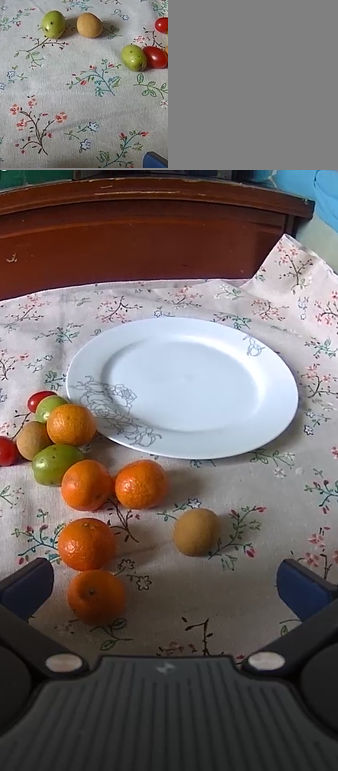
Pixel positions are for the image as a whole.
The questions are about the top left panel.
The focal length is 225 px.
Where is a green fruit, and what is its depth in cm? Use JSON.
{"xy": [53, 24], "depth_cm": 23.9}
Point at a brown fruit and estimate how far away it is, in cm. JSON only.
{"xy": [89, 25], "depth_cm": 23.5}
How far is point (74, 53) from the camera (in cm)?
24.3
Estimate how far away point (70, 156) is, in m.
0.18
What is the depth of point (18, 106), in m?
0.21
